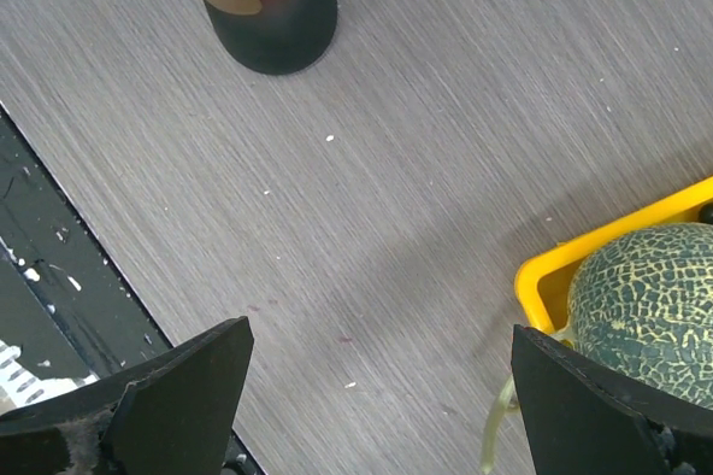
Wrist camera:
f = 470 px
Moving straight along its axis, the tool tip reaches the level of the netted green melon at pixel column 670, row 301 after 0.047 meters.
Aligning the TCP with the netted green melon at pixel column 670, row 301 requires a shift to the right.
